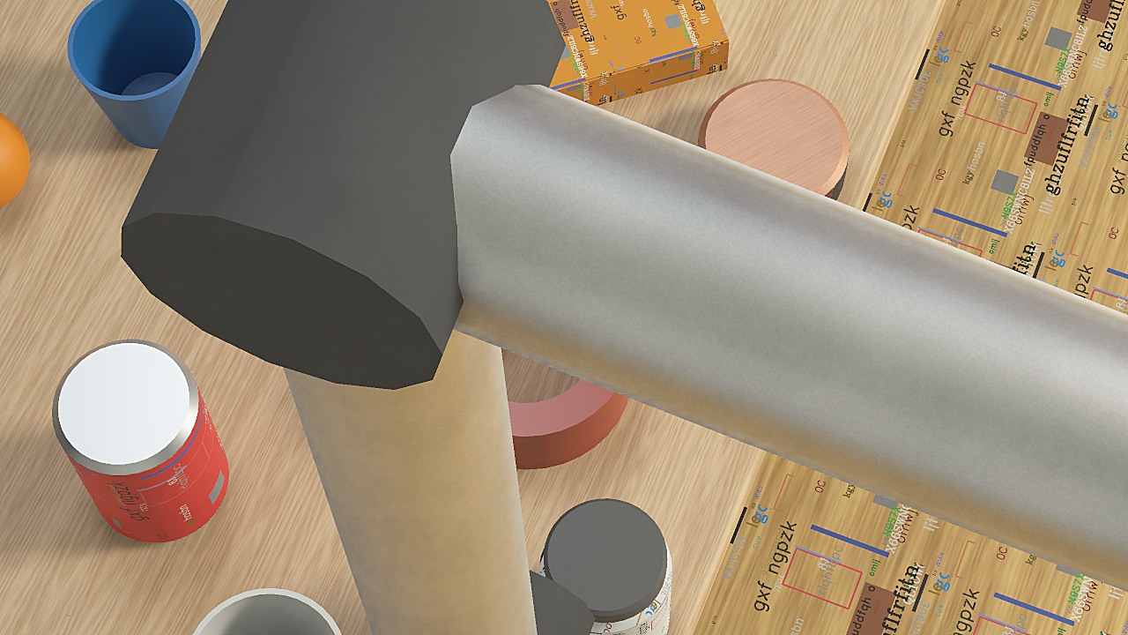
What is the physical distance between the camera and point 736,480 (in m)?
1.288

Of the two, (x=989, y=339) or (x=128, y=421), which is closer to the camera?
(x=989, y=339)

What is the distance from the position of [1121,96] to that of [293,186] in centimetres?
192.1

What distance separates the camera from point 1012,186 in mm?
2333

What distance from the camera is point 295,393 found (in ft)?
2.368

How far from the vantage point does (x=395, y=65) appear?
1.901ft

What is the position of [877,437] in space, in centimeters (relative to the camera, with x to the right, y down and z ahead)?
(7.8, 3.0, 59.2)

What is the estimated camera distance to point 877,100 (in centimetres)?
138.5

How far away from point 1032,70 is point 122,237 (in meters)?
1.900

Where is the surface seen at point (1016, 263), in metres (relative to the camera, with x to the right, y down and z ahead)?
(0.436, -0.052, 2.298)

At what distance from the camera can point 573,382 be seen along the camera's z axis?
1315 mm

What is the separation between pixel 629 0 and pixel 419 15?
80.5 centimetres

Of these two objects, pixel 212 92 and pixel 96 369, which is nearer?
pixel 212 92

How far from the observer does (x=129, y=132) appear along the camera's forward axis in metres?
1.363

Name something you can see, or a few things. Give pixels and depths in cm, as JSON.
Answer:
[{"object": "can", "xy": [141, 440], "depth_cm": 118.7}, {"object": "cup", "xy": [136, 62], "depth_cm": 138.7}]

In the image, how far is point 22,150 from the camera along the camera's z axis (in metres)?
1.342

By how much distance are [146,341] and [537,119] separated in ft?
2.151

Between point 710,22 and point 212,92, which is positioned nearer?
point 212,92
